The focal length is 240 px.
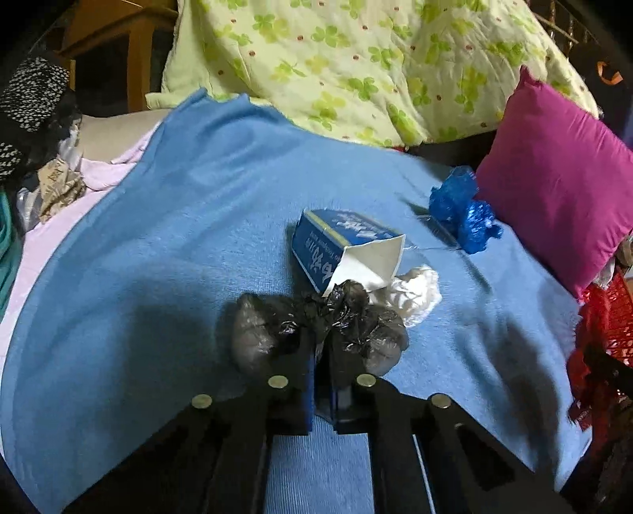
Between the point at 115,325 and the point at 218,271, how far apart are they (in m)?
0.10

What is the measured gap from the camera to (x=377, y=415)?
0.06 m

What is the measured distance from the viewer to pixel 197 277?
18.7 centimetres

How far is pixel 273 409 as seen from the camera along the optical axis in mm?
68

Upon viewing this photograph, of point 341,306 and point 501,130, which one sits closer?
point 341,306

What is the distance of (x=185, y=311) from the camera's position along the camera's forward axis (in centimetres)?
16.4

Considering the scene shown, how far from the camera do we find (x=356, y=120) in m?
0.62

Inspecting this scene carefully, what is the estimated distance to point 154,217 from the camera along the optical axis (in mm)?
229

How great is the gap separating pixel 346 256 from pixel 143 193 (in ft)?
0.99

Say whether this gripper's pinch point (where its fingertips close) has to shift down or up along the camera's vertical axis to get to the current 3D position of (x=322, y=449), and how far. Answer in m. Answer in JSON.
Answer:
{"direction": "down", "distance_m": 0.073}

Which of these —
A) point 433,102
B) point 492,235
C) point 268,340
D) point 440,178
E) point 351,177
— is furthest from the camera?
point 433,102

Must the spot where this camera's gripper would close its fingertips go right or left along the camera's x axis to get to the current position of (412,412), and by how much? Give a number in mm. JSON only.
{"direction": "right", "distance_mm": 32}

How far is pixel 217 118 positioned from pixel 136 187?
197 mm

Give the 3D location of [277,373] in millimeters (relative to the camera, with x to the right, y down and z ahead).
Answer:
(-14, 38, 84)

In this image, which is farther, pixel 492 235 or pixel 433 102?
pixel 433 102

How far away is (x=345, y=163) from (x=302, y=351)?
0.39 m

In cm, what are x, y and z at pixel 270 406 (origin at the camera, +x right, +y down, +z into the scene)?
(-1.5, 4.4, 6.9)

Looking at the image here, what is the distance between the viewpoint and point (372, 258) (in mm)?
161

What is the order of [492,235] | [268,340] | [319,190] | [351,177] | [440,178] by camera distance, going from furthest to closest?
[440,178], [351,177], [319,190], [492,235], [268,340]

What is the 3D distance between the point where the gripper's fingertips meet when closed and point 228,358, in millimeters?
66

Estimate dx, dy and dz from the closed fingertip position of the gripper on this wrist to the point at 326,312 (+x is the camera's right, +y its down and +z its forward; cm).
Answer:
(0.6, -1.2, -0.1)

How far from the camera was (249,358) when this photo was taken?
0.379 ft

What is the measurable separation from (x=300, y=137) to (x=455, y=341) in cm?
48.2

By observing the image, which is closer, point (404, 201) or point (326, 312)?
point (326, 312)

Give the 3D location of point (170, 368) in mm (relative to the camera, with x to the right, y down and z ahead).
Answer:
(-98, 65, 133)

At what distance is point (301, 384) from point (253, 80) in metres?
0.74

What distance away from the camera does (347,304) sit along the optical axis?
134 mm
